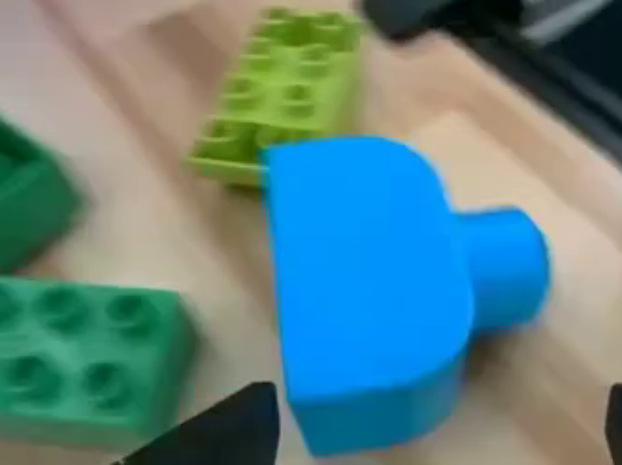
<question>A pointer held at the lime brick at x=276, y=87 should indicate the long green brick at x=25, y=356. Which way in the image does it aim horizontally, right or left?</question>
<answer>left</answer>
<question>If you cropped inward from the left edge of this photo, which would be cut off first, the long green brick at x=25, y=356 or the lime brick at x=276, y=87?</question>
<answer>the long green brick</answer>
<question>Zoomed in at the top of this image and scrolling down, which of the long green brick at x=25, y=356 or the lime brick at x=276, y=87 comes into view first?</question>
<answer>the lime brick</answer>
